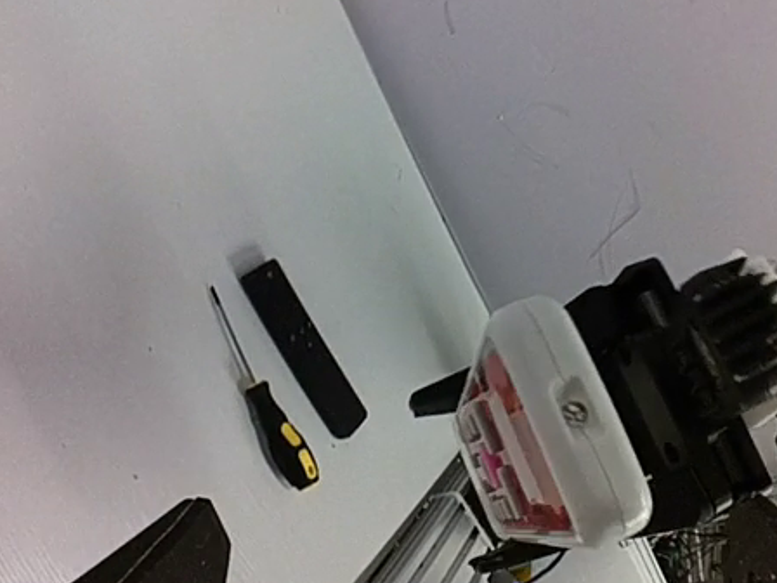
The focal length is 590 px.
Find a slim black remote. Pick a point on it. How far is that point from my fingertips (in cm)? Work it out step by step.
Where the fingertips would meet: pixel (471, 543), depth ≈ 9.3 cm
Slim black remote: pixel (267, 287), depth ≈ 43.3 cm
Ahead = object depth - fingertip depth = 43.3 - 9.3 = 34.0 cm
Right of the fingertips ≈ -15.6 cm
Down from the fingertips ≈ -1.5 cm
Straight-line distance = √(ahead² + right² + down²) = √(34.0² + (-15.6)² + (-1.5)²) = 37.4 cm
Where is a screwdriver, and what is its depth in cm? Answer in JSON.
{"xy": [287, 448], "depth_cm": 37.6}
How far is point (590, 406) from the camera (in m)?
0.140
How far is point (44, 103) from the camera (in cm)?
32.0
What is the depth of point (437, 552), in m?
0.465
